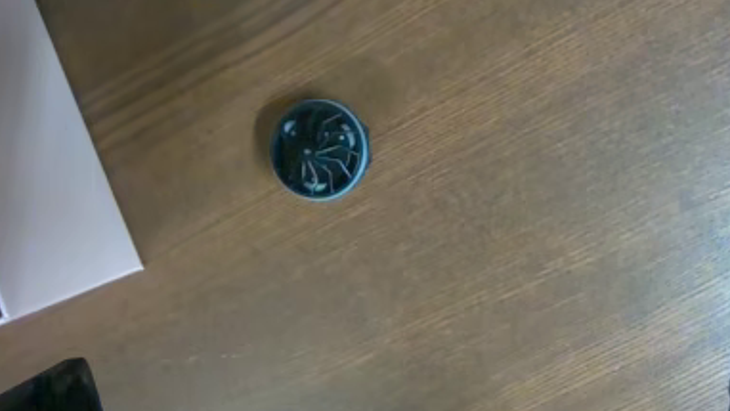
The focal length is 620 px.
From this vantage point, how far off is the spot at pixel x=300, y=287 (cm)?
36.1
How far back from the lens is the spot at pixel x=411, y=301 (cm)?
34.7
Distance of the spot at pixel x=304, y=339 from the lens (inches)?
14.4
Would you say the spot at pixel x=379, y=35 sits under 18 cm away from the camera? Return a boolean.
False
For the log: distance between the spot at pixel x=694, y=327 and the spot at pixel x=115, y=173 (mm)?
336
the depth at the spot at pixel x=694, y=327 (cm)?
31.5
